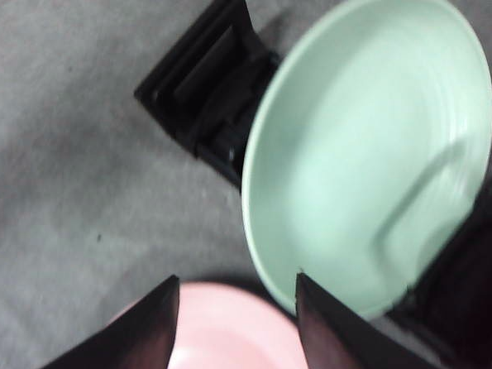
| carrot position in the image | Can't see any carrot. |
